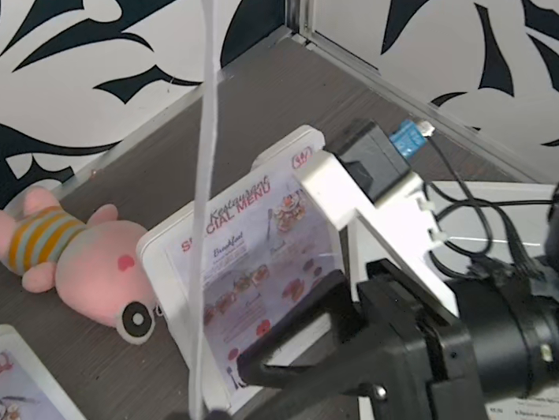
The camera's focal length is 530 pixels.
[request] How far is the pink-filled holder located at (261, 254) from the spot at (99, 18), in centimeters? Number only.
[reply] 34.0
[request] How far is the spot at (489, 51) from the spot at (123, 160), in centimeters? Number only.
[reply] 46.2
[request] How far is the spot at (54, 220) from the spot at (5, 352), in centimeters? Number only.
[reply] 23.9
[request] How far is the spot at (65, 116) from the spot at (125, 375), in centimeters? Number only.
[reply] 29.8
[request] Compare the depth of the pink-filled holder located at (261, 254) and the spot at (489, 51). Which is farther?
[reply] spot at (489, 51)
